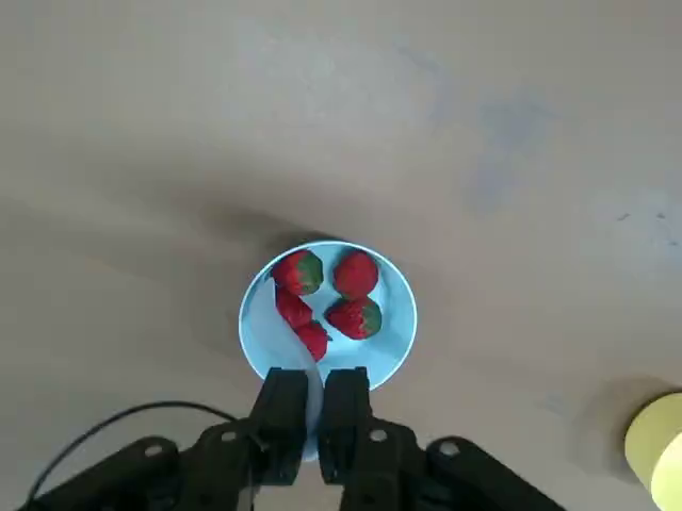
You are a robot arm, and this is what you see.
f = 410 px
(1) narrower than 6 cm, the strawberry?
Solution: yes
(2) Depth reading at the blue bowl?
Solution: 29.9 cm
(3) how far away is the strawberry located at column 355, row 275 from the blue bowl located at column 398, row 322
Solution: 4.9 cm
